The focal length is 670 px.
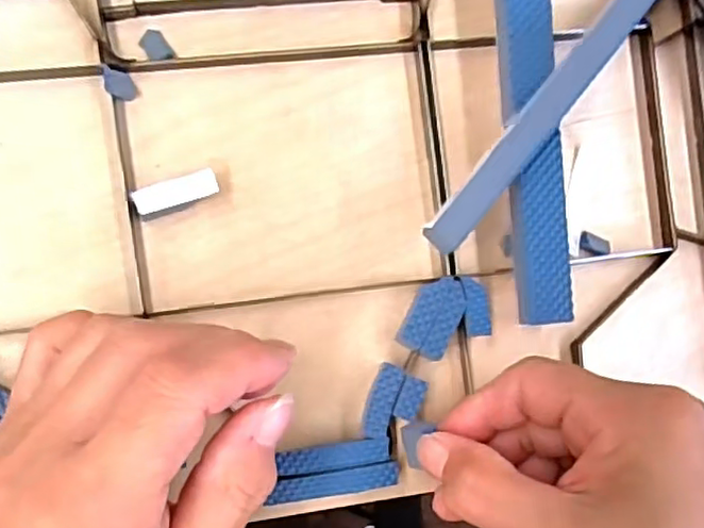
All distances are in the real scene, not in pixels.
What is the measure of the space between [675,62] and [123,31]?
8.51 inches

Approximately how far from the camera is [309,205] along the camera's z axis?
25.7 cm

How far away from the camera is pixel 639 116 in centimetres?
28.9

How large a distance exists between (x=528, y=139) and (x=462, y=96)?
0.134 feet

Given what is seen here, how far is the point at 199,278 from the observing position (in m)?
0.24

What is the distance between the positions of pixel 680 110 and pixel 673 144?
1.4 cm

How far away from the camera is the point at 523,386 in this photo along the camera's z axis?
0.712ft

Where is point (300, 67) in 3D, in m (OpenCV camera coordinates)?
(-0.020, -0.071, 0.267)

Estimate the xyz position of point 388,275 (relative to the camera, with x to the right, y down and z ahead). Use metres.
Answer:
(0.013, 0.006, 0.258)

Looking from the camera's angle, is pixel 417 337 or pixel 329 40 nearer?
pixel 417 337

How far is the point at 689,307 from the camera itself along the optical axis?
0.921 ft

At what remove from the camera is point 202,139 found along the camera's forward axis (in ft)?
0.83

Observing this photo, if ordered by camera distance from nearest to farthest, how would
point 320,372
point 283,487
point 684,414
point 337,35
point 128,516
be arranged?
1. point 128,516
2. point 684,414
3. point 283,487
4. point 320,372
5. point 337,35

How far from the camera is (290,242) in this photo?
0.833 ft

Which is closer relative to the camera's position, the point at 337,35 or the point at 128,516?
the point at 128,516

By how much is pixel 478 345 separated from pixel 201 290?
0.353 feet

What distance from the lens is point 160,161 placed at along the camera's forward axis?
0.25 metres

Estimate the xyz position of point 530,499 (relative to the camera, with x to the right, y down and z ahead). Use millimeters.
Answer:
(53, 71, 193)

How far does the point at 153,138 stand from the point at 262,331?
0.08m

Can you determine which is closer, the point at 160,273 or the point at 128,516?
the point at 128,516

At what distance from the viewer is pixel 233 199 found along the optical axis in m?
0.25

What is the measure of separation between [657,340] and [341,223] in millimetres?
136

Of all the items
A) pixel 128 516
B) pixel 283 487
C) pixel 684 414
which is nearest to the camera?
pixel 128 516
